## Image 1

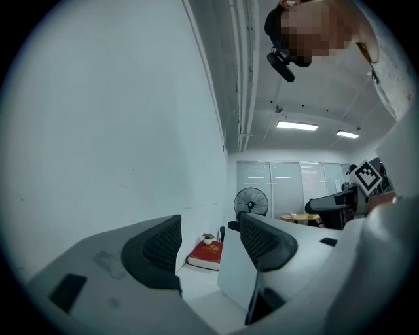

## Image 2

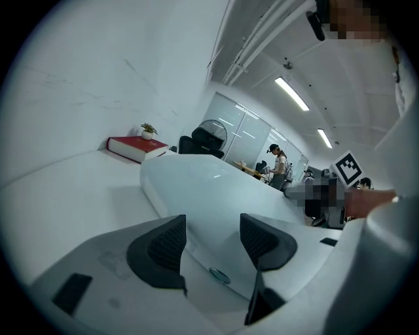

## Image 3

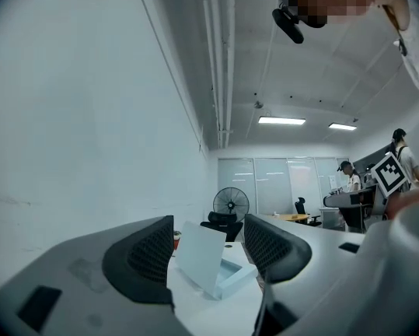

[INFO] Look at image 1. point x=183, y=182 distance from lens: 44 cm
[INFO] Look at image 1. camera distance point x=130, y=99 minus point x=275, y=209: -221 cm
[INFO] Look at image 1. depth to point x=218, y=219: 146 cm
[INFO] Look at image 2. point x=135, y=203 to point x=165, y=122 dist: 85 cm
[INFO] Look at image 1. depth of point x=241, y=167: 301 cm
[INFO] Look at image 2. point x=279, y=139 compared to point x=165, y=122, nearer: Point x=165, y=122
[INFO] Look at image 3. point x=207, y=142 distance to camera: 320 cm
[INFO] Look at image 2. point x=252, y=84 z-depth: 235 cm
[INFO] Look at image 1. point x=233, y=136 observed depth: 338 cm
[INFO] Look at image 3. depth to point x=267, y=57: 116 cm
